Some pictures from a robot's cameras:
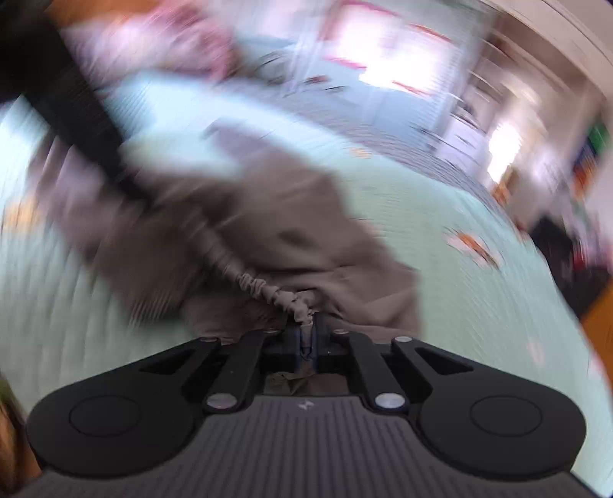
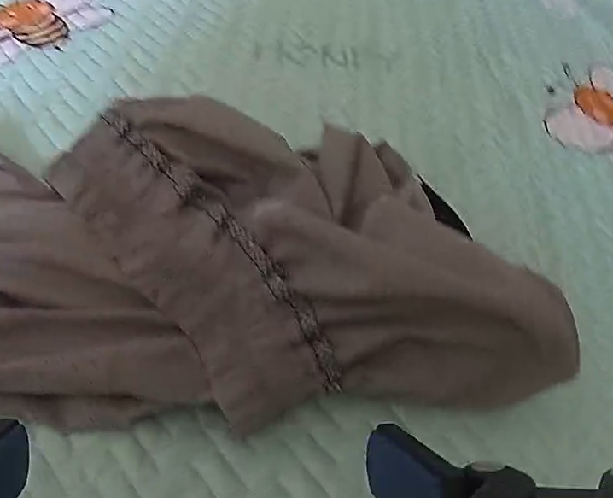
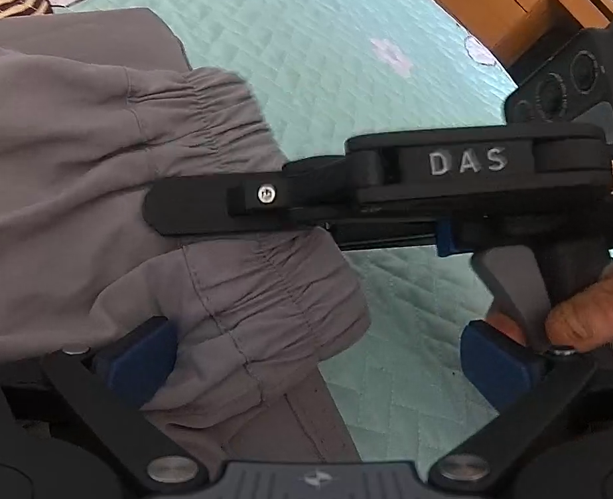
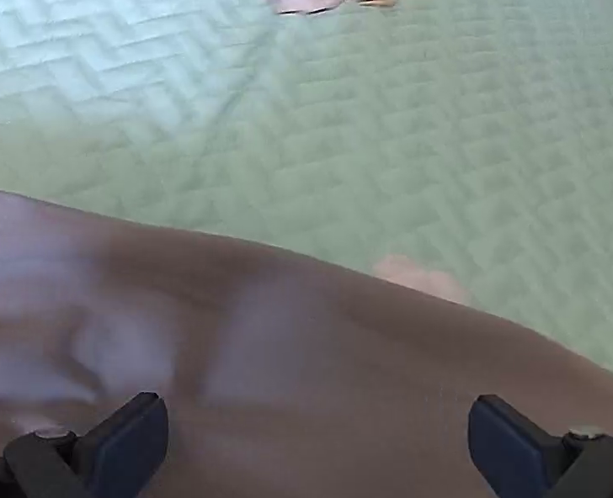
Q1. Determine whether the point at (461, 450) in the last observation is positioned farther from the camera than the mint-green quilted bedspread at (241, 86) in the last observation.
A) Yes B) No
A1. B) No

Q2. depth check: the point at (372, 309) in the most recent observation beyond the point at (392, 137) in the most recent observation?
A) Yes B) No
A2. B) No

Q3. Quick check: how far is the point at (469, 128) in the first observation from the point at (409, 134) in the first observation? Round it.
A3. 2 ft.

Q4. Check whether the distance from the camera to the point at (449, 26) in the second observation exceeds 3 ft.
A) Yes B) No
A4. B) No

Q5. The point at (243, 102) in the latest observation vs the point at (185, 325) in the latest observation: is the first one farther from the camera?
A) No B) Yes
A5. B) Yes

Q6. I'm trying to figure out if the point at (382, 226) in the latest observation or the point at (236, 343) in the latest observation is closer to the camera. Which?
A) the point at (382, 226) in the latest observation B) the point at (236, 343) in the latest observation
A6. B) the point at (236, 343) in the latest observation

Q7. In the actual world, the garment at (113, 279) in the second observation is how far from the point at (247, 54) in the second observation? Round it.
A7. 1 ft.

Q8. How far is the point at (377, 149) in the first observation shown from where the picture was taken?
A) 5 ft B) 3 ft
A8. B) 3 ft

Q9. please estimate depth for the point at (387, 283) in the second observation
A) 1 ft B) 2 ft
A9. A) 1 ft

